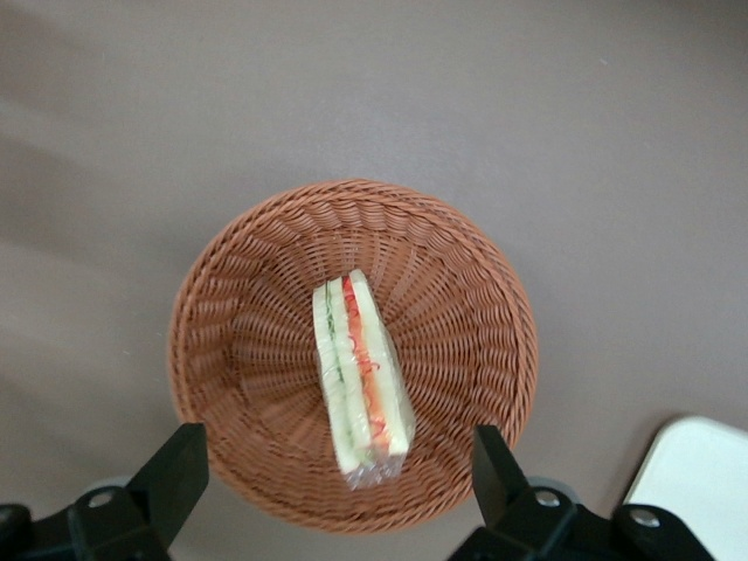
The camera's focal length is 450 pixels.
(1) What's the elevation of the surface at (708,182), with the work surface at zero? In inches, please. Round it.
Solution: The surface at (708,182) is 0 in above the work surface.
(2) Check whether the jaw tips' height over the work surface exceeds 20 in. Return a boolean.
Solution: false
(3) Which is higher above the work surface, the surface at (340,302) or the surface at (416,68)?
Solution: The one that's higher is the surface at (340,302).
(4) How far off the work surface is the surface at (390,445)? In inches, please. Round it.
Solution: Relative to the work surface, the height of the surface at (390,445) is 5 in.
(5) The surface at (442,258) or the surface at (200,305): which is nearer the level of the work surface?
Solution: The one that's lower is the surface at (442,258).
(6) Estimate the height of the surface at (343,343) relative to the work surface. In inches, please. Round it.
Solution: The surface at (343,343) is 3 in above the work surface.
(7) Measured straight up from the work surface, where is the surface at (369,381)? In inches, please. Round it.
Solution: Measured up from the work surface, the surface at (369,381) is at 4 in.
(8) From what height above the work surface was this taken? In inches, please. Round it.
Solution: The camera is 16 in above the work surface.
